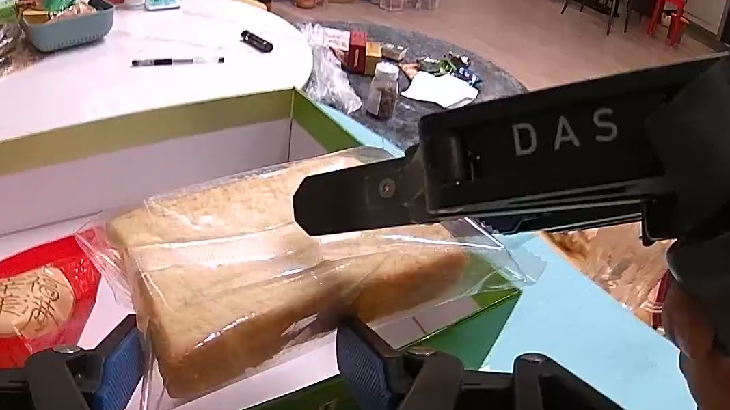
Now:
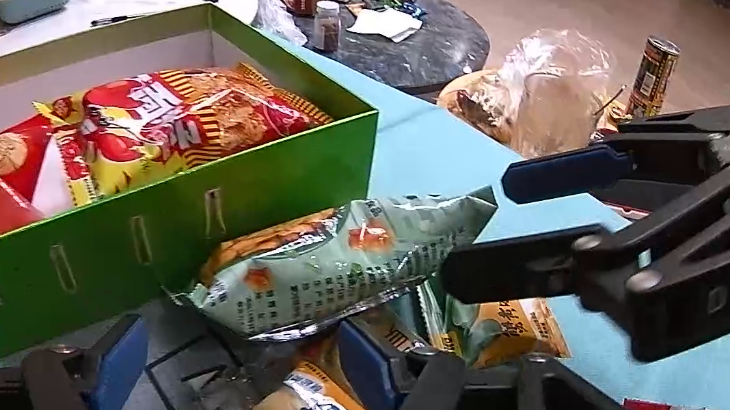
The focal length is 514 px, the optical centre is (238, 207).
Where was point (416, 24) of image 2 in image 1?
[472, 93]
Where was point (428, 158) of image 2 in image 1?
[529, 307]
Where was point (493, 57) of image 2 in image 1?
hidden
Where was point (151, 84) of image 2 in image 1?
hidden
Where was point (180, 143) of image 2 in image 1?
hidden
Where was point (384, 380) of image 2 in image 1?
on the gripper
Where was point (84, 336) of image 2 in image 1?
out of view
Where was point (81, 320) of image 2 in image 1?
out of view
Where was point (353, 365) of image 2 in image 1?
on the gripper
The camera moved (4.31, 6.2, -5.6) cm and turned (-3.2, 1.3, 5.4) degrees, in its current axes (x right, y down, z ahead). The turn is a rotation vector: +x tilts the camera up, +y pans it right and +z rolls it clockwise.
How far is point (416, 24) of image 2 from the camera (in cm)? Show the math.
In image 1: (472, 93)
Lens distortion: too large to triangulate
Estimated depth ~ 93.3 cm
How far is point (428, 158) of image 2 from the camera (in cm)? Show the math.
In image 1: (529, 307)
Lens distortion: too large to triangulate
Estimated depth ~ 33.1 cm
